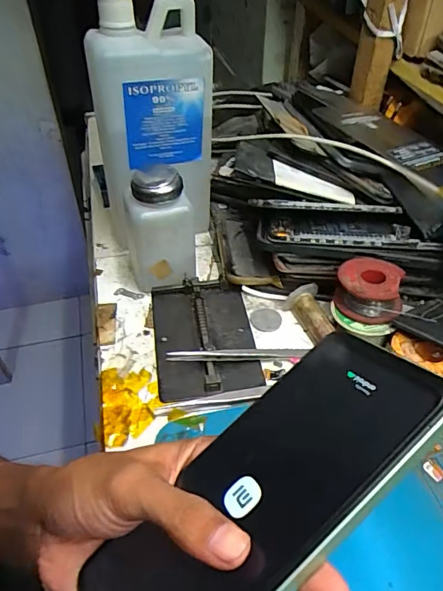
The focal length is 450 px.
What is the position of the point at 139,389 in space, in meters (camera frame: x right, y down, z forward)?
(-0.061, 0.070, 0.335)

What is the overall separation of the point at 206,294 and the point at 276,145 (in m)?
0.161

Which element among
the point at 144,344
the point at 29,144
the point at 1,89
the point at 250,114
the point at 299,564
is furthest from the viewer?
the point at 29,144

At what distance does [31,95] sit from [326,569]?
1393 mm

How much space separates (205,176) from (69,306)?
4.637 feet

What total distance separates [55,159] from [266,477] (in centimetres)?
142.1

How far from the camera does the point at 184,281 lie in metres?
0.404

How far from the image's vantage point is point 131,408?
32.4cm

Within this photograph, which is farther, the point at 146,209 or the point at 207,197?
the point at 207,197

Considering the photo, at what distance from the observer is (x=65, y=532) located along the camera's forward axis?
195 millimetres

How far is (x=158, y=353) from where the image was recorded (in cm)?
36.2

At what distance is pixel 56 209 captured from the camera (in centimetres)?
151.5

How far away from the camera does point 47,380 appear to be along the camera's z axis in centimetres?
161.3

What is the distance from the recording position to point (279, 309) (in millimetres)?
401

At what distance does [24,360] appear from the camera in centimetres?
162.8

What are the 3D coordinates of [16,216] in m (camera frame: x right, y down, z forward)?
(-0.679, -0.262, 1.494)

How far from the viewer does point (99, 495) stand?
18.5cm

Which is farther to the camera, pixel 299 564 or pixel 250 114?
pixel 250 114

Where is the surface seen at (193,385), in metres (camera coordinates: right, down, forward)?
(-0.021, 0.067, 0.333)

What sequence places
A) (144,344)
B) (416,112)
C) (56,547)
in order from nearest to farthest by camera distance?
1. (56,547)
2. (144,344)
3. (416,112)

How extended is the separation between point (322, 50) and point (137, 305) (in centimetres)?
50.4

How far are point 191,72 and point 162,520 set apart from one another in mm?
330

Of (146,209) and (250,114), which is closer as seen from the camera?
(146,209)
